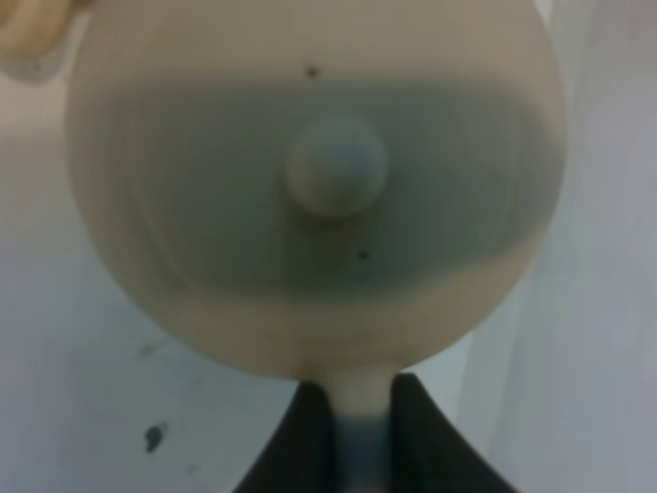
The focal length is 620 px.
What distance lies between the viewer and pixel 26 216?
13.5 centimetres

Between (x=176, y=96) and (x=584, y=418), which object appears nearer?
(x=176, y=96)

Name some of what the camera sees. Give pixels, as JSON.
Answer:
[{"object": "brown teapot", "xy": [319, 196]}]

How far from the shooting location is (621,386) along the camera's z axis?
324mm

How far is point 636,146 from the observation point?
323mm

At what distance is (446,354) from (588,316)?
8.7cm

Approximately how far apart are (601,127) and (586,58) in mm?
39

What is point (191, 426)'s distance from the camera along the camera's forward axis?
18.4 centimetres

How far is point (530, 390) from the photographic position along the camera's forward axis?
345 mm

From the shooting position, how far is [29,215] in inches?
5.35

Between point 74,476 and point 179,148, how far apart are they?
86 millimetres

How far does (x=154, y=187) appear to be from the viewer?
5.57 inches

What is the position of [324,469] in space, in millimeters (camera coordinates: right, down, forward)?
(0, 32, 92)

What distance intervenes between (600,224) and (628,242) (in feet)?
0.055

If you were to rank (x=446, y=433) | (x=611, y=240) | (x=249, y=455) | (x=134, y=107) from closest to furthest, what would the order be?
1. (x=446, y=433)
2. (x=134, y=107)
3. (x=249, y=455)
4. (x=611, y=240)

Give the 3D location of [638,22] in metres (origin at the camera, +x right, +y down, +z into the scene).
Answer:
(0.164, -0.120, 0.327)

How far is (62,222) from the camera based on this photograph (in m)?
0.142

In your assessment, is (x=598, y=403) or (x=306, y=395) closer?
(x=306, y=395)
